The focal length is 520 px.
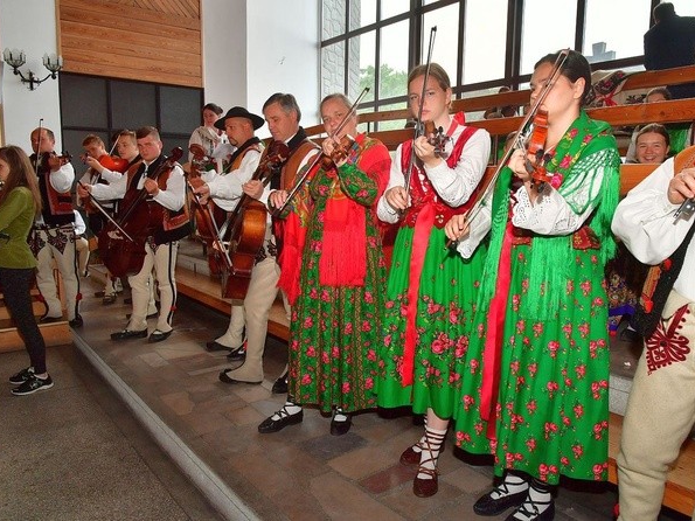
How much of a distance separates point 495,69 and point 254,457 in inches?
277

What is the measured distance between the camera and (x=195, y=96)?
371 inches

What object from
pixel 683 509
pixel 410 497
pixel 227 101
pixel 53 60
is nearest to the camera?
pixel 683 509

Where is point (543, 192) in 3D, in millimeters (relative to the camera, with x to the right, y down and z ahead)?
(559, -194, 1471)

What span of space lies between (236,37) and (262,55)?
0.53 meters

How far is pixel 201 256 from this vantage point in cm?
623

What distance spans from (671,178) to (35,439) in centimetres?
323

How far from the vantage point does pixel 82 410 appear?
3263 mm

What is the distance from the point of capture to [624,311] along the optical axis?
3.02 m

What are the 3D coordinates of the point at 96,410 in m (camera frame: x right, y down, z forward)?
(-1.55, 0.93, 3.26)

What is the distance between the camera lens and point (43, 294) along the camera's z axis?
15.2ft

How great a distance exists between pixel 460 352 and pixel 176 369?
92.7 inches

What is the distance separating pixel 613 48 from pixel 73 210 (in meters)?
6.29

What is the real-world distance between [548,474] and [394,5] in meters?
9.29

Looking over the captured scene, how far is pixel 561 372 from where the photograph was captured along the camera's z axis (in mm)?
1593

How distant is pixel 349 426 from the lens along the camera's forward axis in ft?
8.79

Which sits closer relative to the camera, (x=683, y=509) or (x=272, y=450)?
(x=683, y=509)

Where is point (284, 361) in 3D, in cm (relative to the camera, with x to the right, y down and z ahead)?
(-46, 74, 384)

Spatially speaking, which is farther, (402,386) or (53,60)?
(53,60)

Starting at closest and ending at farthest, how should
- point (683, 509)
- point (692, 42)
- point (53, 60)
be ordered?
1. point (683, 509)
2. point (692, 42)
3. point (53, 60)

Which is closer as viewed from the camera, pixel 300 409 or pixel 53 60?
pixel 300 409

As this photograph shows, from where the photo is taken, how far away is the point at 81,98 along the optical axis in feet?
27.5

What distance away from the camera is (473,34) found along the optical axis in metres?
8.03
